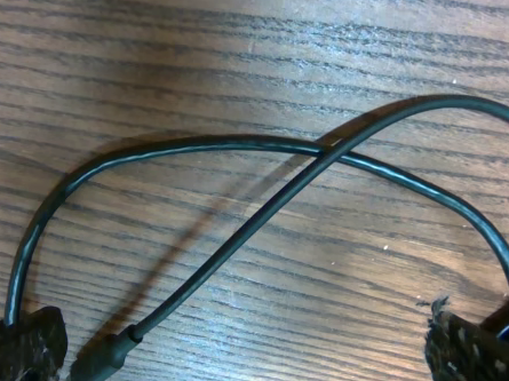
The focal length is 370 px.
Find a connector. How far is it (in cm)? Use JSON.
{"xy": [96, 365], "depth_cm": 13.0}
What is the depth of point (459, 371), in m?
0.08
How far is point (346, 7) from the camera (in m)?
0.11
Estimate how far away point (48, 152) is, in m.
0.11
